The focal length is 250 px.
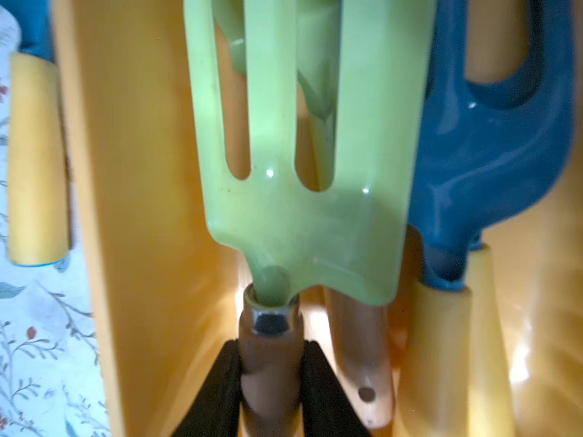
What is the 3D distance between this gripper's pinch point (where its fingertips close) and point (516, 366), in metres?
0.105

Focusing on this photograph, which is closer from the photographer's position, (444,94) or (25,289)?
(444,94)

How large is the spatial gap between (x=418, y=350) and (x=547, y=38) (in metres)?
0.102

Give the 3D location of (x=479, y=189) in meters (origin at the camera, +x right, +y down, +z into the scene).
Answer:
(0.062, -0.009, 0.085)

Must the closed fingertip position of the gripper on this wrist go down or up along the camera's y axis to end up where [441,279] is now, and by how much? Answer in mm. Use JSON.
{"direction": "up", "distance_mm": 30}

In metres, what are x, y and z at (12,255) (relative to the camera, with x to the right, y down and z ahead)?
(-0.157, 0.020, 0.127)

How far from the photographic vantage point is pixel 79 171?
6.0 centimetres

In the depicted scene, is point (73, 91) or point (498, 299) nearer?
point (73, 91)

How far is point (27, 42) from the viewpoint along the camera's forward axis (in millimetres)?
123

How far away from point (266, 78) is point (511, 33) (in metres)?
0.091

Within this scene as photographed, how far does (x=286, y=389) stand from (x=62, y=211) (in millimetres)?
160

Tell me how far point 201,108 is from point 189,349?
8.9 centimetres

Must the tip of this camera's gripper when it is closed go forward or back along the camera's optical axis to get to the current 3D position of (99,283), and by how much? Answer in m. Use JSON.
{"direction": "back", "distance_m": 0.031}

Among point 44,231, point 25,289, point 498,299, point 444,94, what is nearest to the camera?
point 444,94

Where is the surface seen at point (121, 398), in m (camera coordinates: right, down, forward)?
(-0.052, 0.051, 0.072)

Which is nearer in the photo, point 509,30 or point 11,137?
point 509,30

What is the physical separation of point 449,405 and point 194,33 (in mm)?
140

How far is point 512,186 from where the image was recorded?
0.274 feet

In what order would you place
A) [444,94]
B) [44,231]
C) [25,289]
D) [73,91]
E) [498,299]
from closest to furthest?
[73,91]
[444,94]
[498,299]
[44,231]
[25,289]

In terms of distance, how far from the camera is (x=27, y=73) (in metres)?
0.119

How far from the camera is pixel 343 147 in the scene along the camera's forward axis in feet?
0.234

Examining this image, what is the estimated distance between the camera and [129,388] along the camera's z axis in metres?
0.074

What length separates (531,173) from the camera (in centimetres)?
8.2

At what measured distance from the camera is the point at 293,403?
8.0 centimetres

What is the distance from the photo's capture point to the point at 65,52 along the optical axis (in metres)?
0.055

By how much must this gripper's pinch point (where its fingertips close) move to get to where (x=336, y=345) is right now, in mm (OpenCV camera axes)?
(24, -2, 5)

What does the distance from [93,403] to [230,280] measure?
15.1cm
